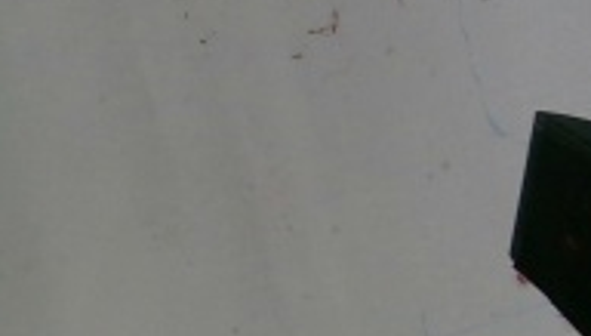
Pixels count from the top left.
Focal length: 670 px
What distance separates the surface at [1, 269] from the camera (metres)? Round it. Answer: Approx. 0.29 m.
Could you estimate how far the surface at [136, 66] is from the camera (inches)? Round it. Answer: Approx. 11 in.
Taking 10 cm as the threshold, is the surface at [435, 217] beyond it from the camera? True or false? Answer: True.
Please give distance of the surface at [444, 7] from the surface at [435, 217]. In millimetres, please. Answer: Approx. 96 mm.
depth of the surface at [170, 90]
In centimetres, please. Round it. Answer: Approx. 29 cm.
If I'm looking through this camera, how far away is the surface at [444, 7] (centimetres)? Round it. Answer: Approx. 31 cm.
